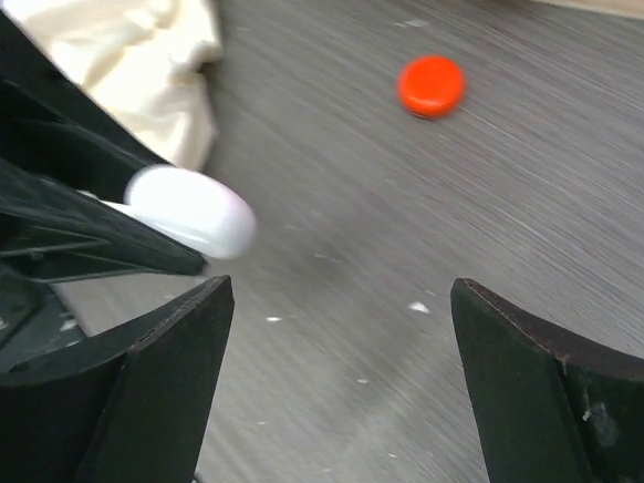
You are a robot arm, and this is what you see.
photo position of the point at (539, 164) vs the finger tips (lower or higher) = Higher.
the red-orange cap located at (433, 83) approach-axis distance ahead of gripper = 8in.
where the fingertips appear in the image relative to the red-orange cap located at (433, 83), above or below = Below.
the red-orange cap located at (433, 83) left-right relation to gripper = Right.
